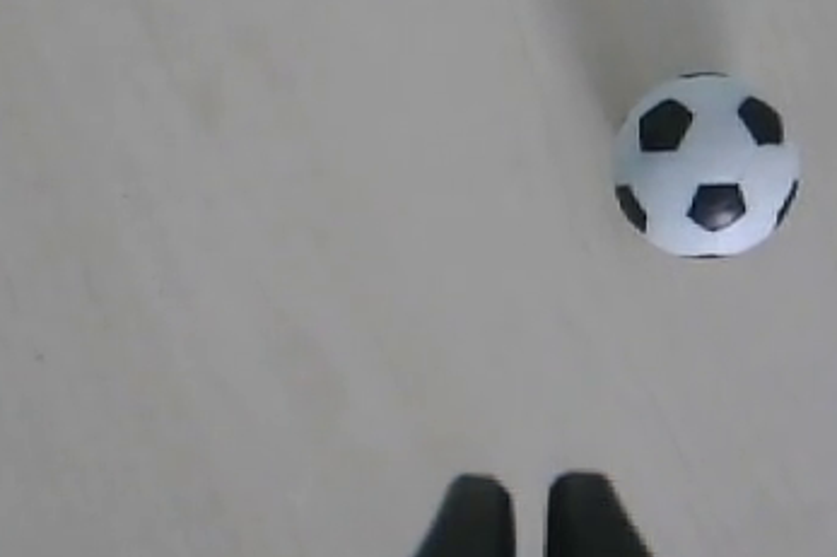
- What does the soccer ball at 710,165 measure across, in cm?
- Approximately 3.4 centimetres.
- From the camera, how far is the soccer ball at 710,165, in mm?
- Approximately 210 millimetres.
